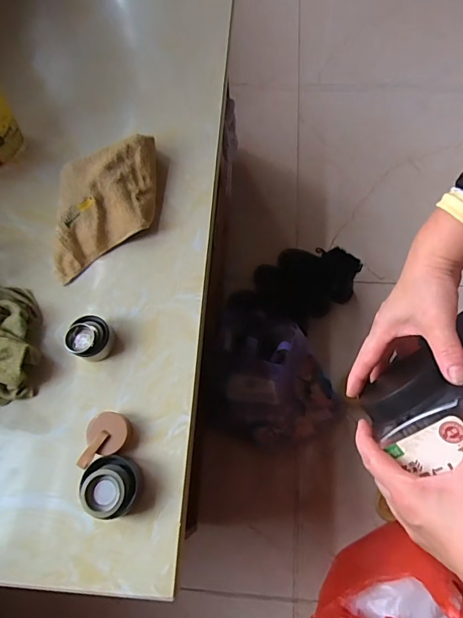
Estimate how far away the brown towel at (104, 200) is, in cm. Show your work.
Edge pixels: (151, 136), (64, 284)
Actual span ≈ 28.9 cm
Span in the image = sqrt((151 - 64)^2 + (284 - 136)^2) = 172 px
Focal length ≈ 410 px
Distance = focal length * actual span / span in the image = 410 * 28.9 / 172 = 68.9 cm
